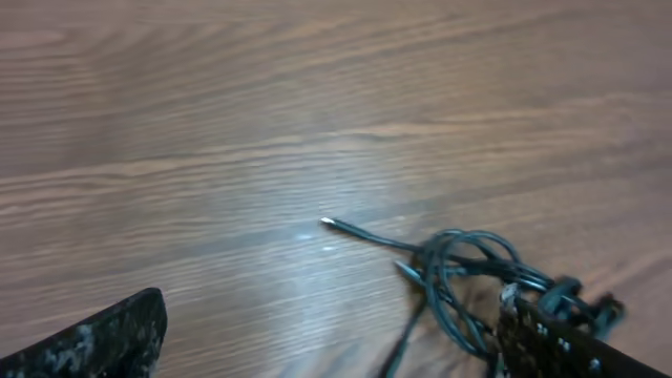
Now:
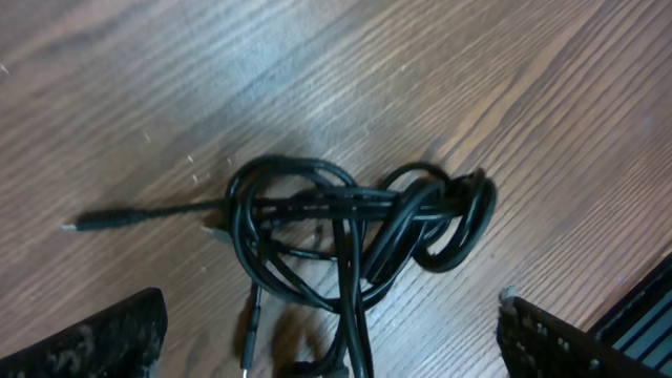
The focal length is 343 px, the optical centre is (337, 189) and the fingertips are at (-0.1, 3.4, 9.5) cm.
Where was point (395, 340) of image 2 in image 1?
out of view
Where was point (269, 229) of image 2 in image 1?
[451, 273]
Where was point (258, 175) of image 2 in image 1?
[451, 239]
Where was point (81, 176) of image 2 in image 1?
[341, 198]
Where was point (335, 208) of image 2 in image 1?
[505, 271]
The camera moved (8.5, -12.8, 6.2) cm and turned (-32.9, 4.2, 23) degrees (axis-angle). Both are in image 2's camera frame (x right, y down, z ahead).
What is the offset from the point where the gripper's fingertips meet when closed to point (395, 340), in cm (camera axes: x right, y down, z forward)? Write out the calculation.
Match in image 1: out of view, so can't triangulate
Depth by eye ~ 22.7 cm
Right of the camera = (x - centre x) * depth / focal length = (395 - 337) * 22.7 / 343 = 3.8 cm
Down from the camera = (y - centre y) * depth / focal length = (340 - 189) * 22.7 / 343 = 10.0 cm
From the fingertips = (right, down, depth) - fingertips = (3.8, 10.0, 22.7) - (-0.1, 3.4, 9.5) = (3.9, 6.6, 13.2) cm
Is that point where the fingertips would close? no
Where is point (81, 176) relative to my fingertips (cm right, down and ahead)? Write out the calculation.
Match in image 1: (341, 198)
Lens distortion: small
Corrected for the turn = (341, 198) rotated by (32.9, -4.2, -23) degrees = (273, -11)
Disparity in x = 273 - 81 = 192 px
Pixels from centre = 273 - 337 = -64 px
Depth = (focal length * move right - pixels from centre * move ahead) / disparity = (343 * 8.5 - (-64) * 6.2) / 192 = (2915.5 - (-396.8)) / 192 = 3312.3 / 192 = 17.3 cm
Right of the camera ~ -13.1 cm
Down from the camera ~ -0.6 cm
From the fingertips = (right, down, depth) - fingertips = (-13.1, -0.6, 17.3) - (-0.1, 3.4, 9.5) = (-13.0, -4.0, 7.8) cm
Is that point where the fingertips would close? no
